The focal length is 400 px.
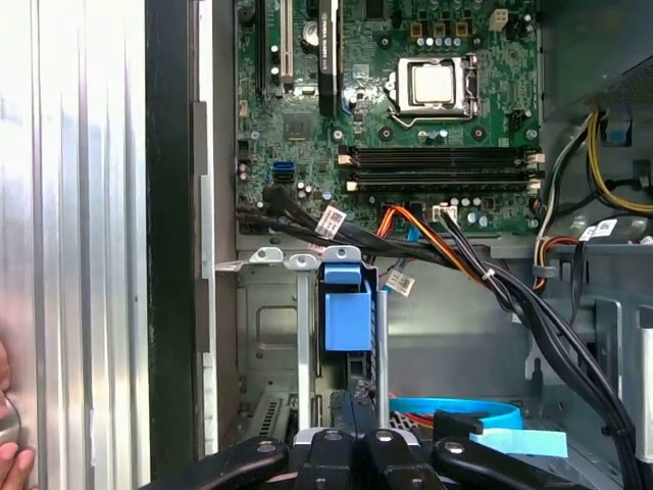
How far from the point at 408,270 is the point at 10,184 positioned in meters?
0.35

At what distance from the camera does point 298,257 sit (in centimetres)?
18.6

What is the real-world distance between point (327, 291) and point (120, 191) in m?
0.24

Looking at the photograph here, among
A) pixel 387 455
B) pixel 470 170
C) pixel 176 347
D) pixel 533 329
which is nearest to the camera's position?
pixel 387 455

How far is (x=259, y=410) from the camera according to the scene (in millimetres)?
306

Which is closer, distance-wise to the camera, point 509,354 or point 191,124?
point 191,124

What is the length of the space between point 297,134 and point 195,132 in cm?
16.3

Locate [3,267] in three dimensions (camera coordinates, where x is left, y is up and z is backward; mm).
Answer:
(275, -16, -340)

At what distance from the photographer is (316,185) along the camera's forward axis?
325 millimetres

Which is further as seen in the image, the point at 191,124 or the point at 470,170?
the point at 470,170

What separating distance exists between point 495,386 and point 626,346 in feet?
0.42

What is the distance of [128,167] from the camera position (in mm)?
341

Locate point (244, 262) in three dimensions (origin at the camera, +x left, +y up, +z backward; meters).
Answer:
(0.038, -0.006, -0.189)

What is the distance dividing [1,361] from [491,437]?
1.239ft

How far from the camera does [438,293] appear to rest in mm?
345

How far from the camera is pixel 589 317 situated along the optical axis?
333 mm

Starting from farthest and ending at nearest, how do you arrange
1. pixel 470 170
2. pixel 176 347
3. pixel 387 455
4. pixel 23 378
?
pixel 23 378
pixel 470 170
pixel 176 347
pixel 387 455

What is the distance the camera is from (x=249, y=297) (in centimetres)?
34.0

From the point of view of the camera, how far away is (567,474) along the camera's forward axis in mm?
239

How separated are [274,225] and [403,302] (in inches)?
5.40

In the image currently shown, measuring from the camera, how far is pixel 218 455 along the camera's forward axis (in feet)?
0.34

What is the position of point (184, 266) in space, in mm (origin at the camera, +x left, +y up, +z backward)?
(59, -7, -167)

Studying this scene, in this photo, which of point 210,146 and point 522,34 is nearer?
point 210,146
